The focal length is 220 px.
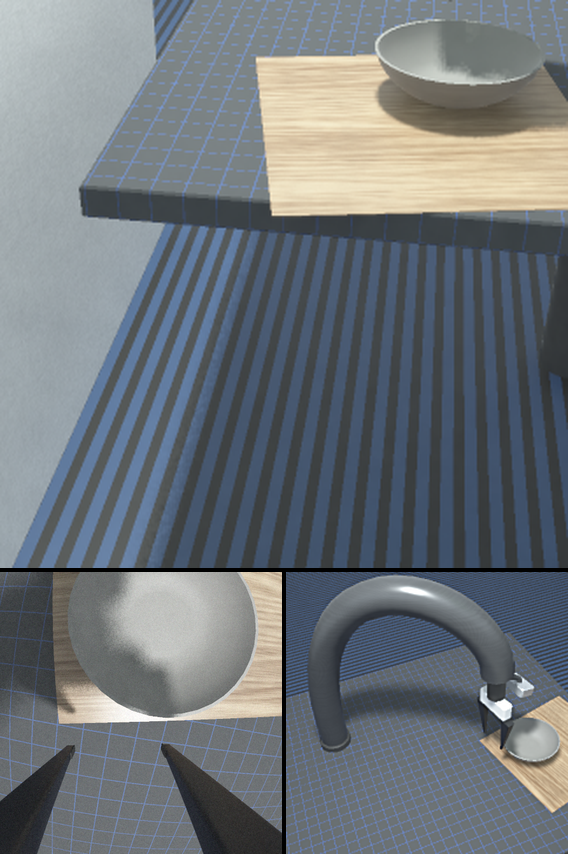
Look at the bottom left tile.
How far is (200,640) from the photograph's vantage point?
0.196 meters

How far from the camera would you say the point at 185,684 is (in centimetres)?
19.4

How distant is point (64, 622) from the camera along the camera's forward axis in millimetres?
183

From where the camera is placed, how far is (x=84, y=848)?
254 millimetres

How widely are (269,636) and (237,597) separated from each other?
0.074 m

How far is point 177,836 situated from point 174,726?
6.28 inches

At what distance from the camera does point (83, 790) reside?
0.229 metres

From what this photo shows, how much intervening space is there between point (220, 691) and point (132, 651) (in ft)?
0.278

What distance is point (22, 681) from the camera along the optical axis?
0.192 m

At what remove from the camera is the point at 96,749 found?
21.8 centimetres

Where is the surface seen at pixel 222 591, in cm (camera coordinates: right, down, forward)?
(7.6, -10.9, 17.0)

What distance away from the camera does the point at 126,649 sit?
0.191 m

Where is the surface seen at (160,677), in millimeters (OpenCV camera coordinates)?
(17, -32, 196)

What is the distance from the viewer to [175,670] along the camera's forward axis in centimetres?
19.9

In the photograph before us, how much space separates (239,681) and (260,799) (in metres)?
0.194

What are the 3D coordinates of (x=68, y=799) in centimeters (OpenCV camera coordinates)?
(-8.2, 10.0, 23.0)
